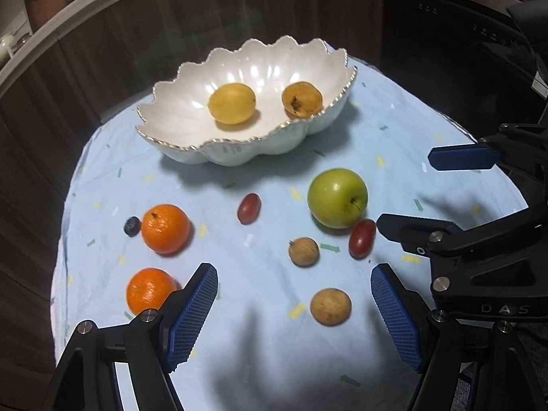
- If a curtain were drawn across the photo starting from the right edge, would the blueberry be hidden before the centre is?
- No
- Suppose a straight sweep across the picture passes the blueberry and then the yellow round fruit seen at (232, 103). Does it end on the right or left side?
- Right
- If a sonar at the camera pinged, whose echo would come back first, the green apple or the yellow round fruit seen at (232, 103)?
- The green apple
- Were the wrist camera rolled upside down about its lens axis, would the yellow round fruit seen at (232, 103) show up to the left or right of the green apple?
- Right
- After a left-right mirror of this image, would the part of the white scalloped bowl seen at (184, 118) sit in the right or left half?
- Right
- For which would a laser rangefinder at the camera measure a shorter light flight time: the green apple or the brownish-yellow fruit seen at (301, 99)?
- The green apple
